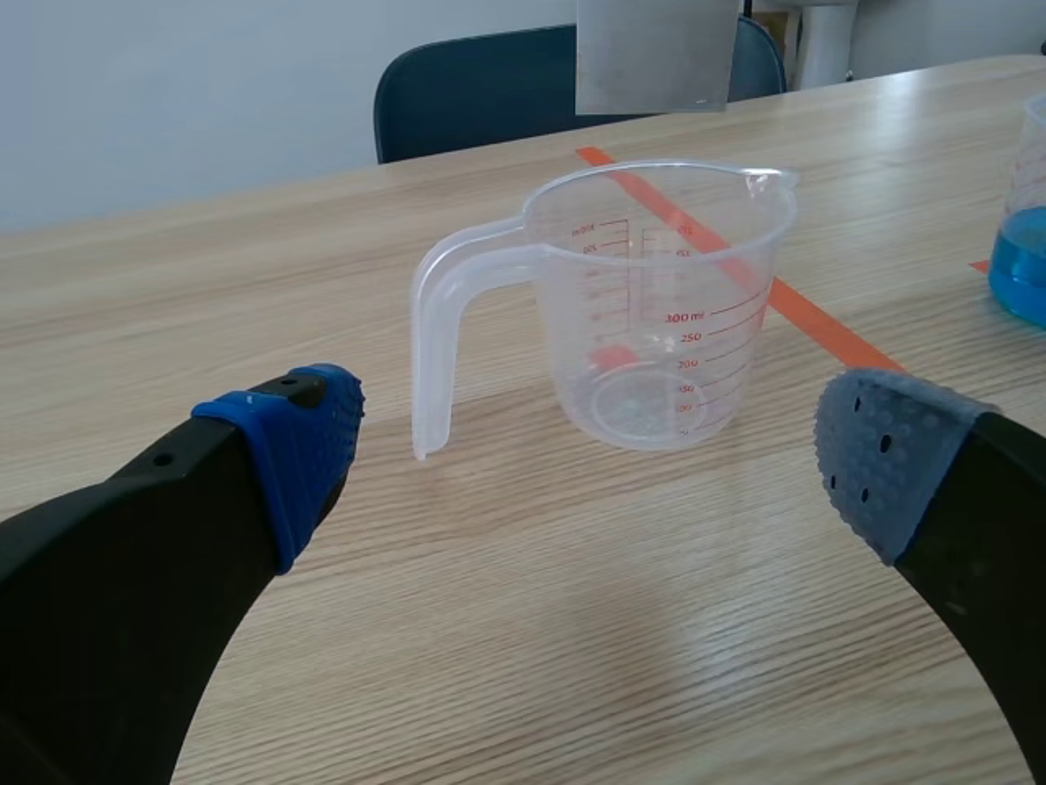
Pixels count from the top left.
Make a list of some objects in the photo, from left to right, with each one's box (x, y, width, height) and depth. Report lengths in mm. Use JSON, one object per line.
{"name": "dark blue chair", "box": [374, 18, 412, 146], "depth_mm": 655}
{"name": "clear plastic measuring cup", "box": [412, 160, 386, 300], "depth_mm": 193}
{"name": "orange tape strip", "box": [577, 147, 327, 224], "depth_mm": 290}

